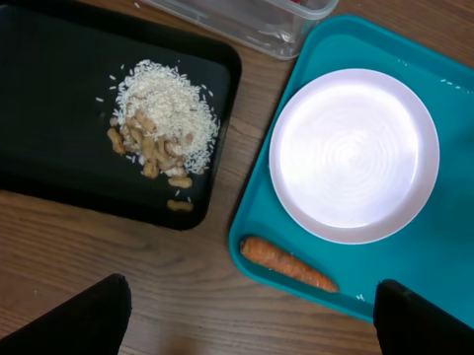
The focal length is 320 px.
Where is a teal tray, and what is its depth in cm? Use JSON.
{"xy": [446, 256], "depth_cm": 38.0}
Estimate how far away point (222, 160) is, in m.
0.35
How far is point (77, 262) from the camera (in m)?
0.34
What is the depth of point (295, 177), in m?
0.35
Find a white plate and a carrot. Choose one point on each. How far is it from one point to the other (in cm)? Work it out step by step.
White plate: pixel (355, 143), depth ≈ 35.8 cm
Carrot: pixel (263, 252), depth ≈ 33.3 cm
Offset across the image ≈ 15.6 cm
Depth offset = 35.8 − 33.3 = 2.5 cm
Straight-line distance = √(offset across the image² + depth offset²) = √(15.6² + 2.5²) = 15.8 cm
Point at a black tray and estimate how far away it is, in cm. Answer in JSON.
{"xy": [62, 43], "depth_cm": 33.0}
